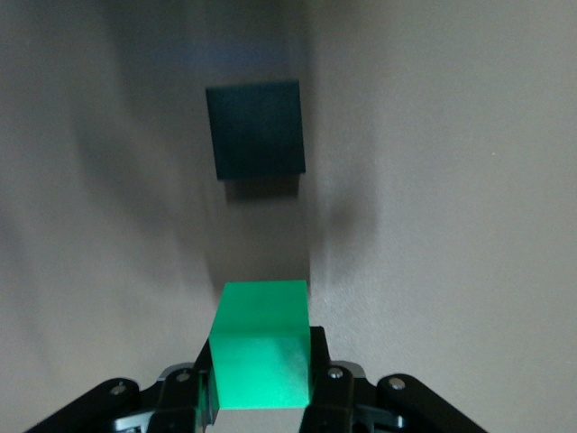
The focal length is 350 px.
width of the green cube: 3.6 centimetres
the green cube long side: 5.1 centimetres
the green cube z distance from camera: 12.4 centimetres
